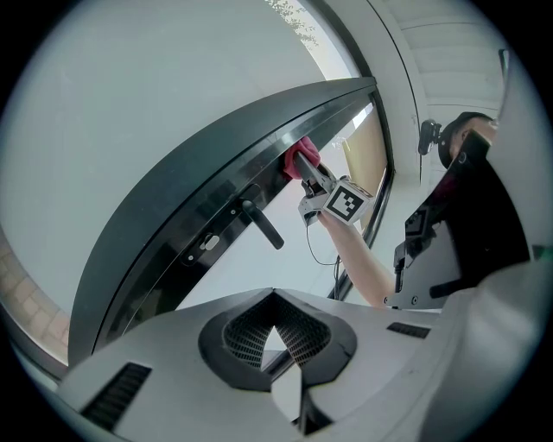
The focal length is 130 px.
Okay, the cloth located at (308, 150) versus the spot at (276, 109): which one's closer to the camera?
The spot at (276, 109)
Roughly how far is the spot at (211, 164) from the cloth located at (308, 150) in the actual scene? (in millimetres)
About 211 mm
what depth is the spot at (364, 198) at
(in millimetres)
About 201 mm
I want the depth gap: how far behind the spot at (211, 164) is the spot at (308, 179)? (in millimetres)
About 108 mm
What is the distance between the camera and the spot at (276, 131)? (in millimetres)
About 225 mm
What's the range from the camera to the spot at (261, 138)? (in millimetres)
About 212 mm
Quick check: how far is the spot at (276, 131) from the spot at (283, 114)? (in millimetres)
About 54 mm
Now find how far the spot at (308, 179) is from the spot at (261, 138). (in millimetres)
About 132 mm
